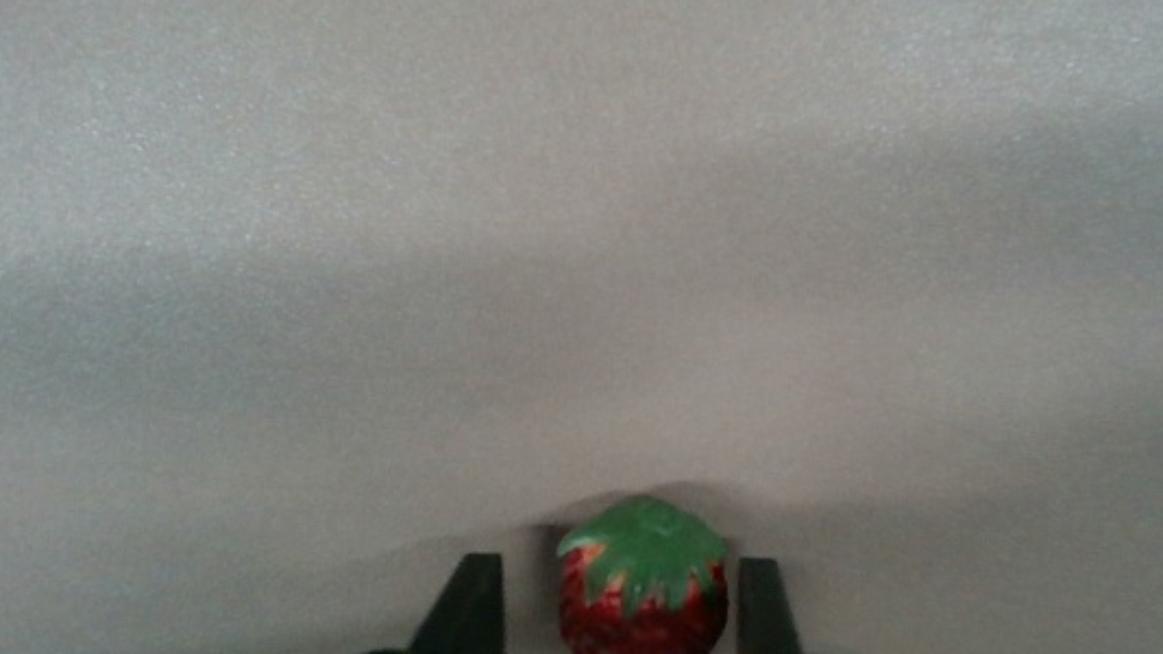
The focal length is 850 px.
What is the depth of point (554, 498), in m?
0.17
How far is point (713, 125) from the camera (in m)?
0.15
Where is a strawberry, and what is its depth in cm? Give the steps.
Pixel: (643, 600)
Opposite edges: (559, 595), (727, 590)
Apparent span = sqrt((727 - 559)^2 + (595 - 590)^2) = 168 px
Physical span ≈ 3.0 cm
Depth = focal length * physical span / apparent span = 850 * 3.0 / 168 = 15.2 cm
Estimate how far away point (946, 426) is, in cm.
16.3
